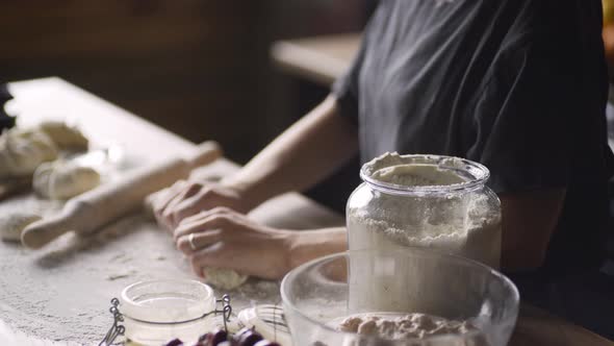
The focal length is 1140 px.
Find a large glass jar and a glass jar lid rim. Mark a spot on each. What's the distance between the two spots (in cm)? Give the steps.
Large glass jar: at (419, 222), depth: about 117.0 cm
Glass jar lid rim: at (433, 189), depth: about 115.0 cm
Offset in the image plane: about 3.6 cm
Depth offset = 117.0 - 115.0 = 2.0 cm
Straight-line distance = sqrt(offset in the image plane^2 + depth offset^2) = sqrt(3.6^2 + 2.0^2) = 4.1 cm
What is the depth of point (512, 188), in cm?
127.7
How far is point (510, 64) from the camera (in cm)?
128.1
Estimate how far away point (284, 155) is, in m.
1.711
